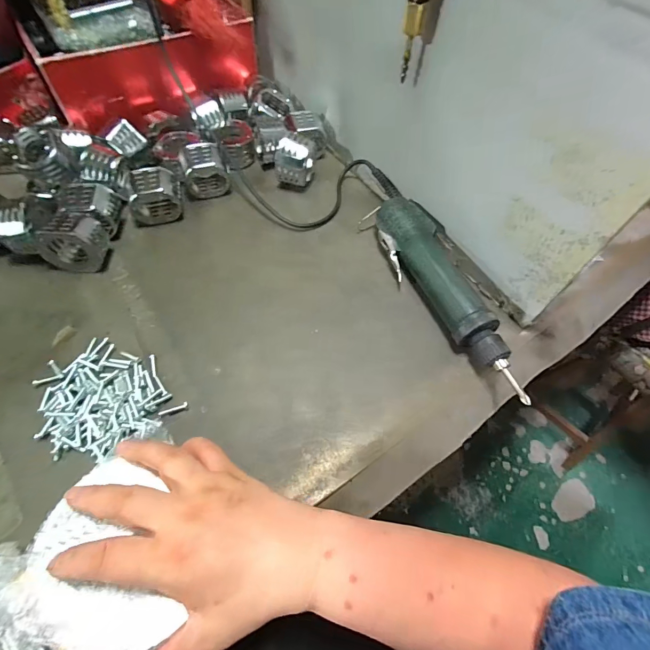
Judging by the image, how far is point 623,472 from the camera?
3.622ft

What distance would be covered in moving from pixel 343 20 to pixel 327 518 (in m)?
0.512

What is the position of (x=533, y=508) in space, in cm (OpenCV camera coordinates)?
(58.8, 51.7, 103.2)

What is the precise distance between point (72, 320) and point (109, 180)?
173 mm

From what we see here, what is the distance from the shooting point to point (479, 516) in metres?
1.000

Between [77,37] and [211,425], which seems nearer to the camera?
[211,425]

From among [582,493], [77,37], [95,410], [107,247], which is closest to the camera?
[95,410]

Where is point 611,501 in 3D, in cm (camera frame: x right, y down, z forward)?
(83.0, 51.1, 106.2)

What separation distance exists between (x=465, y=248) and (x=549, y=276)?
95 millimetres

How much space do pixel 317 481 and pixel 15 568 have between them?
196mm

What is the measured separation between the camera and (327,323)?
368 mm

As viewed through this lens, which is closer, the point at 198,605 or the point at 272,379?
the point at 198,605

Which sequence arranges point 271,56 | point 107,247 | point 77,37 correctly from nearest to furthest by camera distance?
point 107,247, point 77,37, point 271,56

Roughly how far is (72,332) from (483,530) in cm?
106.6

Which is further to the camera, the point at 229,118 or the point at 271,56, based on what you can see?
the point at 271,56

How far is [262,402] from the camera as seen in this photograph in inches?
12.51

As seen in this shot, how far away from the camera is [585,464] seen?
1.106 meters

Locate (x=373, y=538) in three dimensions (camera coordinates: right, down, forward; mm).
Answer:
(30, 131, 226)

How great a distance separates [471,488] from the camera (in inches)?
40.49

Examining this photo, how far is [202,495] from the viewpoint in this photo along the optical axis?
0.230 m

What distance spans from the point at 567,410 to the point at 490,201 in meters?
1.115

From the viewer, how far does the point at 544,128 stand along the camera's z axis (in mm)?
266

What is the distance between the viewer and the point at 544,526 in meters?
1.006
